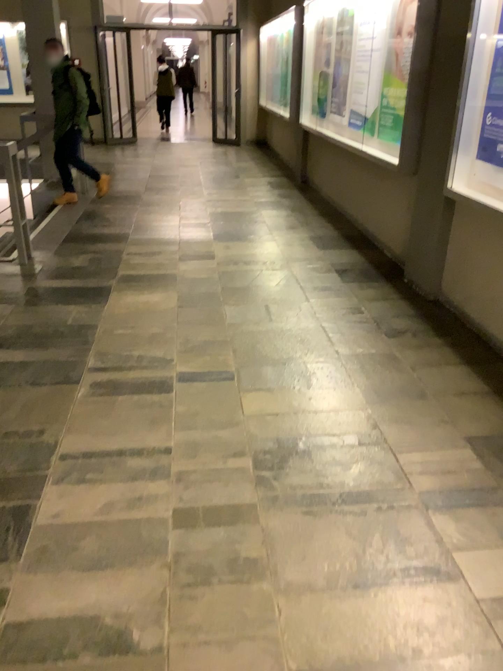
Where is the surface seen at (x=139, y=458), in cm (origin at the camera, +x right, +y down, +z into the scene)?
(-44, 51, 218)

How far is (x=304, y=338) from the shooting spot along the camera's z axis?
3207 millimetres

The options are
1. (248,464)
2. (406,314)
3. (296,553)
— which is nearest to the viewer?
(296,553)

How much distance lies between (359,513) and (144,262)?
2952 mm

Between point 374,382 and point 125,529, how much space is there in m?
1.45

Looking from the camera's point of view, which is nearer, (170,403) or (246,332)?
(170,403)

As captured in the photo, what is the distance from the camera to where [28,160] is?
14.1 feet

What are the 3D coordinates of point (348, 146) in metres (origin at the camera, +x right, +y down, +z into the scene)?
(0.86, -1.60, 4.91)

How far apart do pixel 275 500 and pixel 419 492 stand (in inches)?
21.0

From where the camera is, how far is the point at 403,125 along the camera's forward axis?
393 centimetres

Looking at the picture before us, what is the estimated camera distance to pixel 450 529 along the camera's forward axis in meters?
1.87

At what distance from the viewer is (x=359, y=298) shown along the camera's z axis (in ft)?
12.5

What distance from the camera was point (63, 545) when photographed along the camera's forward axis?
69.6 inches

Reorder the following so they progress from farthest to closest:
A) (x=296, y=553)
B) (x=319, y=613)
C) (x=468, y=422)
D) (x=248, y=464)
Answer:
(x=468, y=422), (x=248, y=464), (x=296, y=553), (x=319, y=613)

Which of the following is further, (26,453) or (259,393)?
(259,393)

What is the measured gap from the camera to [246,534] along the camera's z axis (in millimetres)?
1827

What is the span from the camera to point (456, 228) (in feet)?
11.5

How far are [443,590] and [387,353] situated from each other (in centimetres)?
156

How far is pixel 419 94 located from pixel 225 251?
186 cm

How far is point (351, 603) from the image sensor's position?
1.60 meters

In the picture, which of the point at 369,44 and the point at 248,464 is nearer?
the point at 248,464

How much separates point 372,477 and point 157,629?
0.97 m

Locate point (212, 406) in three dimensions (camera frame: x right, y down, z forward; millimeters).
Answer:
(-174, 355, 2533)
